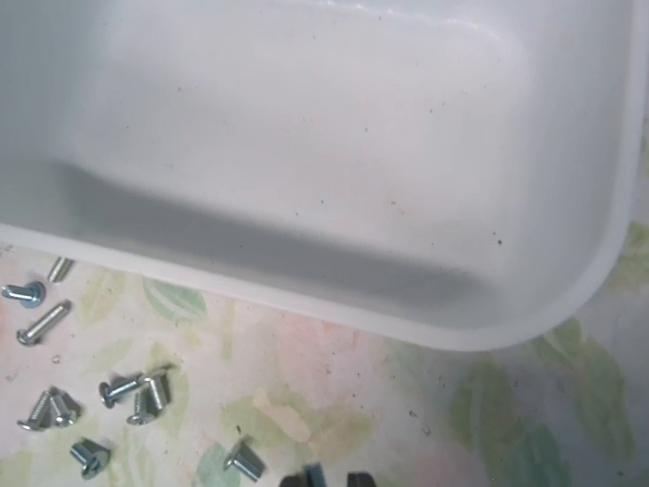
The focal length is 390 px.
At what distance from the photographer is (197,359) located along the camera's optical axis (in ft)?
0.590

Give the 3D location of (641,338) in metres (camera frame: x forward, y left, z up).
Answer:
(0.170, -0.135, -0.038)

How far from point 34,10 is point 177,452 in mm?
195

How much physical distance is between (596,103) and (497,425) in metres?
0.122

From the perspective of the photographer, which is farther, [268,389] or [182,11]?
[182,11]

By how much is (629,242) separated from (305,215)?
0.145 meters

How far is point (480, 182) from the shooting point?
18.7 centimetres

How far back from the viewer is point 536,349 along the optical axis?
0.564ft

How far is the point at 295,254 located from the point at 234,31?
0.386ft

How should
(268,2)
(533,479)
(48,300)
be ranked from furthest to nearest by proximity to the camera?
1. (268,2)
2. (48,300)
3. (533,479)

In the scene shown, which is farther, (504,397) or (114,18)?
(114,18)

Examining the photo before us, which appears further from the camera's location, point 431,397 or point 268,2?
point 268,2

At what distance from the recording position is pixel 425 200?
0.613 ft

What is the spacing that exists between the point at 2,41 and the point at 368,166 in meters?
0.166

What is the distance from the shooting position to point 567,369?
16.9cm

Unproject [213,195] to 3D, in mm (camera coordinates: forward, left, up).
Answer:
(194, 55, 21)

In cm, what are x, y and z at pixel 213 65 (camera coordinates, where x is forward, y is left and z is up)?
(20.9, 5.8, 8.6)

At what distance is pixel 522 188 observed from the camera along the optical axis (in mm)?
184

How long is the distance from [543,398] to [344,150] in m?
0.135

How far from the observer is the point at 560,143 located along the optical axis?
16.5 centimetres

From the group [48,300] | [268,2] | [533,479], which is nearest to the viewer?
[533,479]

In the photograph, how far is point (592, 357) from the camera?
17.0cm

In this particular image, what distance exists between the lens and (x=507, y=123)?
192 millimetres
